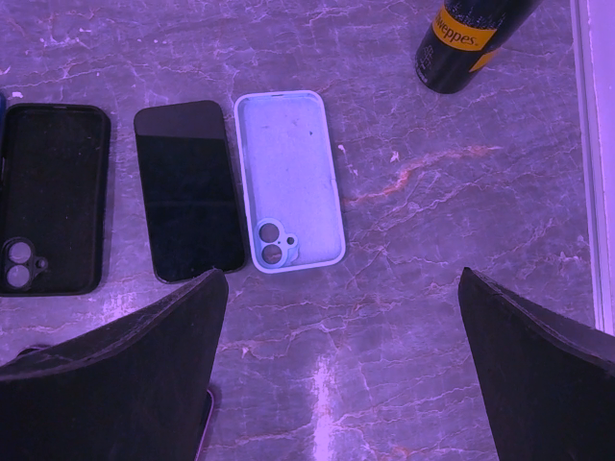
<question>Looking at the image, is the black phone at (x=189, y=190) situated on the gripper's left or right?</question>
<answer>left</answer>
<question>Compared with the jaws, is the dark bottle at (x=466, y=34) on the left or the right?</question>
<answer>right</answer>
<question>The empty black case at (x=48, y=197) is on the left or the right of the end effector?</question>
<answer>left</answer>
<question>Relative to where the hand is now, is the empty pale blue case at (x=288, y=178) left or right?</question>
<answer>left</answer>
